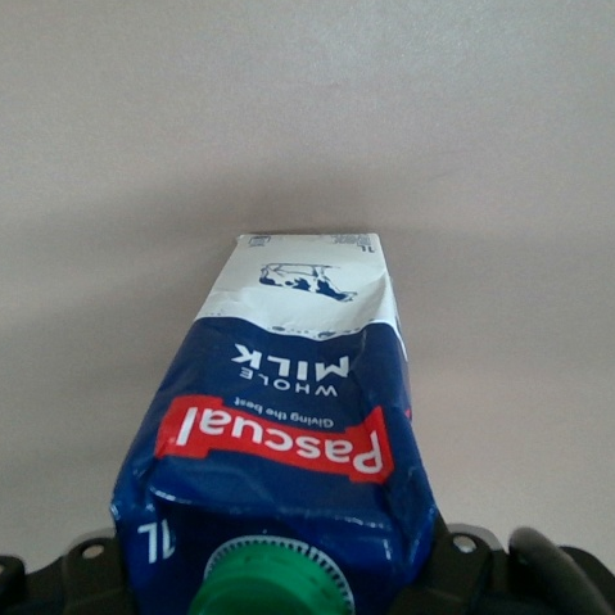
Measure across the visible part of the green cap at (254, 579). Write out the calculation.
Actual size ≈ 2.5 cm
Endpoints: (206, 579), (334, 579)
Apparent size = 334 − 206 = 128 px
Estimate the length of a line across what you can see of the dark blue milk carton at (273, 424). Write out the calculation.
Actual size ≈ 6.5 cm
Endpoints: (143, 424), (410, 424)
Apparent size = 410 − 143 = 267 px
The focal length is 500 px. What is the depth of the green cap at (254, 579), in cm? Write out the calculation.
Depth = focal length × actual size ÷ apparent size = 500 × 2.5 ÷ 128 = 9.8 cm
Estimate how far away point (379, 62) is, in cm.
23.5
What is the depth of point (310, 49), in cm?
23.2
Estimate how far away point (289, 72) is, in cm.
23.6
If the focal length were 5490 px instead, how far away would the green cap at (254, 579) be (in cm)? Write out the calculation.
Depth = focal length × actual size ÷ apparent size = 5490 × 2.5 ÷ 128 = 107.2 cm
